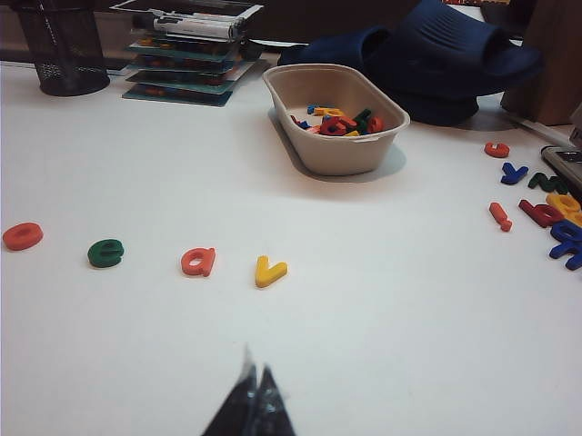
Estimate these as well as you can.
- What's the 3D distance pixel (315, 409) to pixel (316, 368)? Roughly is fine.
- About 2 cm.
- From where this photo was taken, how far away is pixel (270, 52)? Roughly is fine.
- About 69 cm.
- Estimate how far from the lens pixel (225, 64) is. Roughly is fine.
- About 53 cm.
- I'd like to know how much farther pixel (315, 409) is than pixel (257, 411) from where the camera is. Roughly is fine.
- About 13 cm.
